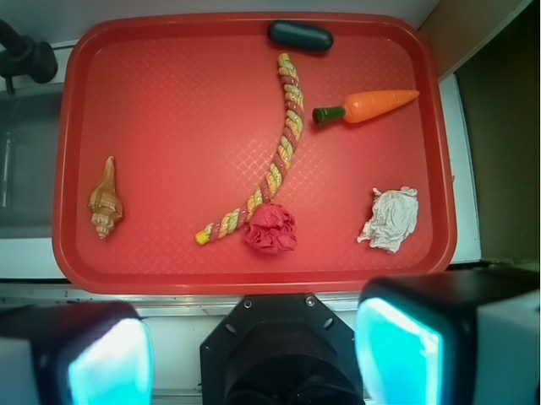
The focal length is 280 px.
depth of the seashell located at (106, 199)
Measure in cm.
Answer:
27.3 centimetres
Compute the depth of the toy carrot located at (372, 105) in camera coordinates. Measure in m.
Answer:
0.283 metres
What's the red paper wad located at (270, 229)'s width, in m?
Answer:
0.046 metres
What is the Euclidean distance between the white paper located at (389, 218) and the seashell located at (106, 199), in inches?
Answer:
11.0 inches
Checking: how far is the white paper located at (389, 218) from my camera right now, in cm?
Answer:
26.7 centimetres
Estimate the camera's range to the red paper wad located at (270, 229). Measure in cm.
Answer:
25.6 centimetres
